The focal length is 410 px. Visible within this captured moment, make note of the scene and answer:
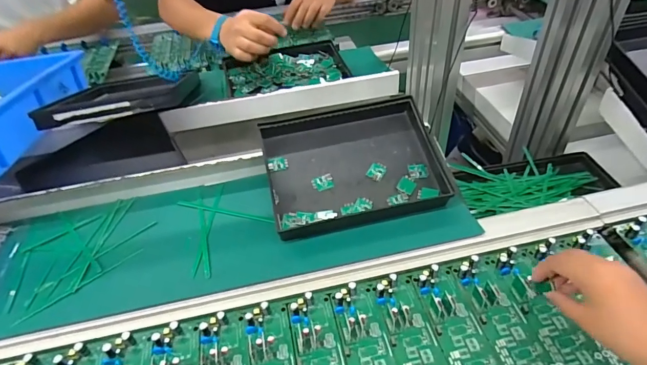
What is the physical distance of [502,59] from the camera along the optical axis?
3.058 feet

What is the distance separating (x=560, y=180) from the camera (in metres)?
0.678

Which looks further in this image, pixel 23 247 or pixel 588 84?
pixel 588 84

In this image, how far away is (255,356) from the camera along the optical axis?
1.344 feet

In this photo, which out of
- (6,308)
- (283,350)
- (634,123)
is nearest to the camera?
(283,350)

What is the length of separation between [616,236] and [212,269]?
0.490 metres

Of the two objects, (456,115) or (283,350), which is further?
(456,115)

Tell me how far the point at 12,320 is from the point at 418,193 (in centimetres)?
50.0

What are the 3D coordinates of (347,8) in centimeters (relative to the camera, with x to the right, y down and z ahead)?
(6.5, -47.7, 111.4)

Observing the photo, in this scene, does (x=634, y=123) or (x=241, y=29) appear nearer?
(x=634, y=123)

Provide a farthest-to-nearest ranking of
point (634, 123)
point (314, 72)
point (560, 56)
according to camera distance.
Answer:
1. point (314, 72)
2. point (560, 56)
3. point (634, 123)

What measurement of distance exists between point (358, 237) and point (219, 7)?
2.849 feet

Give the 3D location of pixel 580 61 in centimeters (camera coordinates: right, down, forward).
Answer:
(39.4, -18.5, 62.3)

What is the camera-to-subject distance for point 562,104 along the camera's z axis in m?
0.672

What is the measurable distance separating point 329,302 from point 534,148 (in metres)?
0.558

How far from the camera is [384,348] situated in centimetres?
40.8

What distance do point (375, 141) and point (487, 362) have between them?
31.2cm

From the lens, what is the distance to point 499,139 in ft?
2.981

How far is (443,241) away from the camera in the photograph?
497 mm

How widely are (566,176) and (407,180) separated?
0.328 meters

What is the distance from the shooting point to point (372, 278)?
0.471 m

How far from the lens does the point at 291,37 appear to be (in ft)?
3.198

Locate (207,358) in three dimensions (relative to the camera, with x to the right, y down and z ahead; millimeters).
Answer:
(-117, 176, 407)
